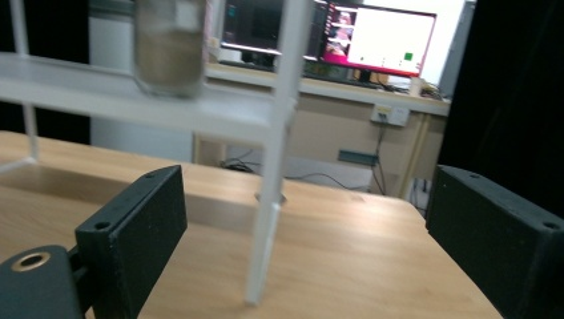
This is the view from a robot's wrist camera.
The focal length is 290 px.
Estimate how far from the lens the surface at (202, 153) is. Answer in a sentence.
The distance between the lens and the surface at (202, 153) is 159.8 cm.

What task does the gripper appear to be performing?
Possibly approaching a white rack; the exact task is unclear.

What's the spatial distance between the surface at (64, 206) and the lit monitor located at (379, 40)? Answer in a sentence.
From the surface at (64, 206) to the lit monitor located at (379, 40) it is 170.3 cm.

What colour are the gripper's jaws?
The gripper's jaws are black.

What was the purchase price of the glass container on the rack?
The price of the container cannot be determined from the photo.

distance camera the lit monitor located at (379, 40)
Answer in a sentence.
The lit monitor located at (379, 40) has a depth from the camera of 162.8 cm.

